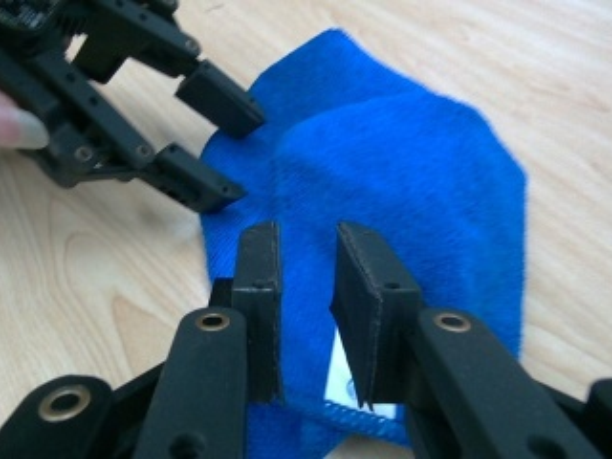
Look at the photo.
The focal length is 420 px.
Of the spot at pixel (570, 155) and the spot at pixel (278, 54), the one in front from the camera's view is the spot at pixel (570, 155).
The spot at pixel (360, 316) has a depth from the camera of 8.2 cm.
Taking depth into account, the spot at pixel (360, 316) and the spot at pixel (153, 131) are 19.1 cm apart.
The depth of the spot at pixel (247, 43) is 28.7 cm.
